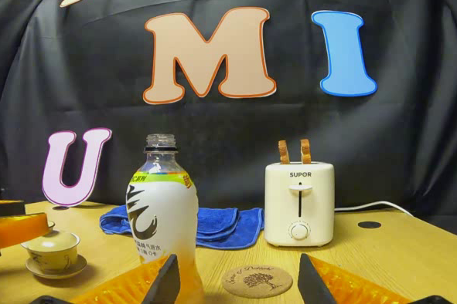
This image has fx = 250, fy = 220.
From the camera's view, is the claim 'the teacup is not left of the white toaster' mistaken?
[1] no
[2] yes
[2]
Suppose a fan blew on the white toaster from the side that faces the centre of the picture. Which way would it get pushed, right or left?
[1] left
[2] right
[2]
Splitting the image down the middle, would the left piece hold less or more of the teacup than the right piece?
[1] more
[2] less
[1]
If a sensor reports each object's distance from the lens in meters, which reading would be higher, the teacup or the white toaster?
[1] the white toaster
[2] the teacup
[1]
